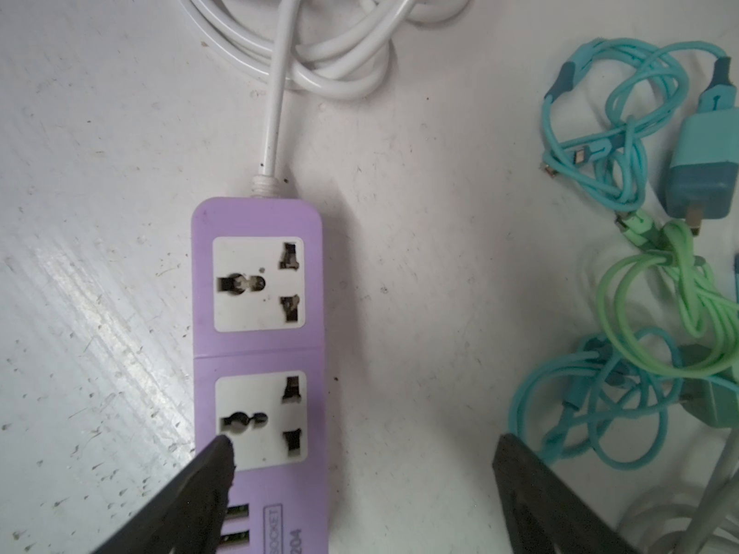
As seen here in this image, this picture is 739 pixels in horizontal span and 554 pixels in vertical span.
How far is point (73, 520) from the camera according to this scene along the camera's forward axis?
5.25 inches

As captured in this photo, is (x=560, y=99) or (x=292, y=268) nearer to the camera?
(x=292, y=268)

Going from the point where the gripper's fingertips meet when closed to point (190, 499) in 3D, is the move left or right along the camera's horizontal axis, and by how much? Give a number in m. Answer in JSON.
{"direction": "left", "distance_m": 0.039}

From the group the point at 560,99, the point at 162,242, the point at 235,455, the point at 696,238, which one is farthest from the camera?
the point at 696,238

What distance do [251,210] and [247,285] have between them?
27 mm

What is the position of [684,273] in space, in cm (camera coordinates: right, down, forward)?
(16.5, -0.2, 16.4)

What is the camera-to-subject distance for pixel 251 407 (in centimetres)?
12.0

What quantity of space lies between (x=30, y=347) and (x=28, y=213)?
0.174 ft

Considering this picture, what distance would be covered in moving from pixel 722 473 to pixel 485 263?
18.5 centimetres

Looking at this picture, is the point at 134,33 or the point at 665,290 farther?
the point at 665,290

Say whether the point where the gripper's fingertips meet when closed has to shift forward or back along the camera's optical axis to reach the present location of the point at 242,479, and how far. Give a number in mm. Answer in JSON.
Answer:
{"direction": "forward", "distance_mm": 24}

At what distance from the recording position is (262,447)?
12.1 centimetres

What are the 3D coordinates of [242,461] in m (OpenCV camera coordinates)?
(-0.049, 0.066, 0.119)

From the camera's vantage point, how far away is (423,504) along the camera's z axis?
168 mm

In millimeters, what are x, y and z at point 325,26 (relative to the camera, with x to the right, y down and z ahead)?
(-22, -118, 154)

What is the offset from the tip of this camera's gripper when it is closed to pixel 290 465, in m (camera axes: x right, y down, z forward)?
(-0.029, 0.020, 0.028)

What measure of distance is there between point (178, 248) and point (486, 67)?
185 millimetres

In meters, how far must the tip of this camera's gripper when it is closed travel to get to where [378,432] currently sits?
0.072

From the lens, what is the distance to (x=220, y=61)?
14.4 cm

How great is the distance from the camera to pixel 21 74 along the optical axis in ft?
0.419

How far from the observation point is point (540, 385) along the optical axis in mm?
183

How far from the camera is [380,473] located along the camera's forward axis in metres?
0.163

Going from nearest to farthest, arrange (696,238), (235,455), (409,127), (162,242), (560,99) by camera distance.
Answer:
(235,455), (162,242), (409,127), (560,99), (696,238)

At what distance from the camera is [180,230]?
14.1 centimetres

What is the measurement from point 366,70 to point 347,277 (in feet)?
0.321

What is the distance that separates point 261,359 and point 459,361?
105 mm

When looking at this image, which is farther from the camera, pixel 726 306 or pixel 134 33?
pixel 726 306
